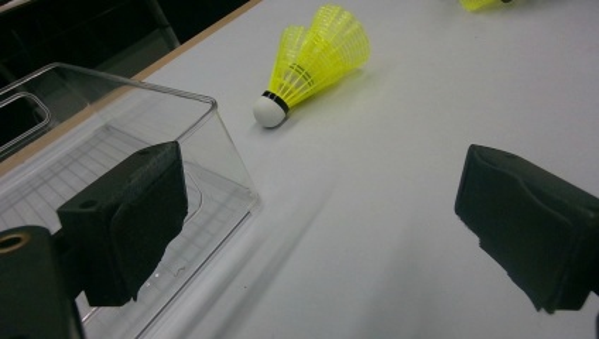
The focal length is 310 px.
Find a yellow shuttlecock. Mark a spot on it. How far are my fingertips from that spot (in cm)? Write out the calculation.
Where the fingertips would meet: at (326, 175), depth ≈ 11.2 cm
Yellow shuttlecock: at (322, 50), depth ≈ 26.0 cm
Ahead = object depth - fingertip depth = 26.0 - 11.2 = 14.8 cm
Right of the fingertips ≈ 1.0 cm
Down from the fingertips ≈ -10.3 cm
Distance = √(ahead² + right² + down²) = √(14.8² + 1.0² + (-10.3)²) = 18.1 cm
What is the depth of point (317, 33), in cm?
26.3
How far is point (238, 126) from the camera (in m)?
0.283
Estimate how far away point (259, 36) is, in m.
0.436
